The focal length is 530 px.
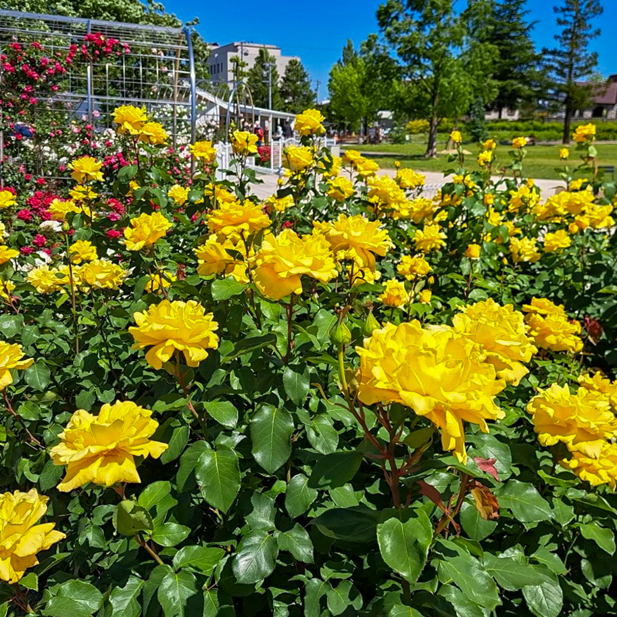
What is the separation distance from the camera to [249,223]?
4.85 feet

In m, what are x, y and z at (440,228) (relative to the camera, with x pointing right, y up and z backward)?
(0.81, 0.49, -3.25)

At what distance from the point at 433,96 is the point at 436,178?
34.0 ft

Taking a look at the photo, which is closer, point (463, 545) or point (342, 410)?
point (463, 545)

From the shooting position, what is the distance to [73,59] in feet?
25.9

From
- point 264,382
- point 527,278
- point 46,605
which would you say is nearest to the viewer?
point 46,605

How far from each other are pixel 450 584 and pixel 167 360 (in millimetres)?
707

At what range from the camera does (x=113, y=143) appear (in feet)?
24.6

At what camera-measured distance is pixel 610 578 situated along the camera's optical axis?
1502 millimetres

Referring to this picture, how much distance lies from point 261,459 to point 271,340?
26cm

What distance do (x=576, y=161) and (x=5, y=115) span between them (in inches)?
800

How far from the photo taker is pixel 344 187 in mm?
2738

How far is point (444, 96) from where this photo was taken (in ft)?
82.5

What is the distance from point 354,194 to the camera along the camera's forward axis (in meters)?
2.99

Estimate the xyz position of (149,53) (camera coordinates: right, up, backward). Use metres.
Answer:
(-3.22, 5.14, -10.52)

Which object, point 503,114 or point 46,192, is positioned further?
point 503,114

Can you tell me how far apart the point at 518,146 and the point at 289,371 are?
10.5 ft

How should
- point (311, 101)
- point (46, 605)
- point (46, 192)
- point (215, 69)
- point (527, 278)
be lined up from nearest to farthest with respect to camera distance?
1. point (46, 605)
2. point (527, 278)
3. point (46, 192)
4. point (311, 101)
5. point (215, 69)

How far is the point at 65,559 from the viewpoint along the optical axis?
1561mm

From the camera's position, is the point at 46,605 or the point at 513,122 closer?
the point at 46,605

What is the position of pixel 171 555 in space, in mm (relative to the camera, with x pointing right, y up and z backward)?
(-292, -524, -1111)

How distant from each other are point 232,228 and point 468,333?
70cm

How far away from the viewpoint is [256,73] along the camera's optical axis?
4827cm
